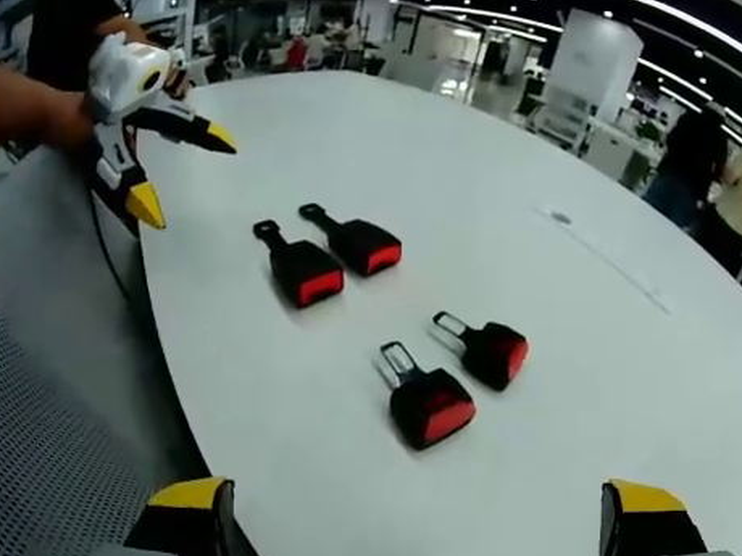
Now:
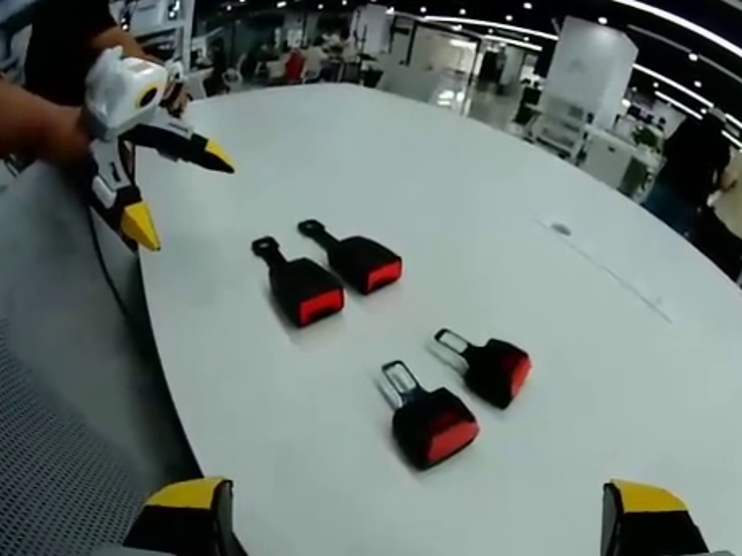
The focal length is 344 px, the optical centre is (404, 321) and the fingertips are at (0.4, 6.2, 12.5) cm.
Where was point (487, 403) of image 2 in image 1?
[485, 385]
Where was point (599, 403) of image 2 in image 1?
[596, 390]
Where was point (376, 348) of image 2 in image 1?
[375, 329]
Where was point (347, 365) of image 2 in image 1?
[346, 345]
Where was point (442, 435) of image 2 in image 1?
[439, 416]
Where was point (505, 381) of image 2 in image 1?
[503, 363]
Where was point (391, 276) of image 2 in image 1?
[390, 259]
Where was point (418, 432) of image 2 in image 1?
[416, 412]
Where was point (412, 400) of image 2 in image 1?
[409, 380]
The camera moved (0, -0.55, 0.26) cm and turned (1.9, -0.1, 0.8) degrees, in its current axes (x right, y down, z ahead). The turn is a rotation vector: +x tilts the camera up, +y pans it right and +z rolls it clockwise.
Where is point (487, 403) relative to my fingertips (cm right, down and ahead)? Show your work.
Match in image 1: (485, 385)
Lens distortion: small
Corrected for the turn = (485, 385) rotated by (-1.9, 0.1, -0.8) degrees = (487, 396)
Shift in y = 396 - 403 = -7 px, too small to triangulate
Estimated depth ≈ 28.4 cm
Right of the camera ≈ 7.2 cm
Down from the camera ≈ 7.0 cm
Offset = (right, down, depth) - fingertips = (7.2, 7.0, 28.4) - (0.4, 6.2, 12.5) = (6.8, 0.8, 15.9) cm
Between the fingers? no
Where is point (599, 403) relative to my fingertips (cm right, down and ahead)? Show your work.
Match in image 1: (596, 390)
Lens distortion: too large to triangulate
Estimated depth ≈ 30.3 cm
Right of the camera ≈ 19.8 cm
Down from the camera ≈ 8.3 cm
Offset = (right, down, depth) - fingertips = (19.8, 8.3, 30.3) - (0.4, 6.2, 12.5) = (19.4, 2.1, 17.8) cm
Between the fingers? no
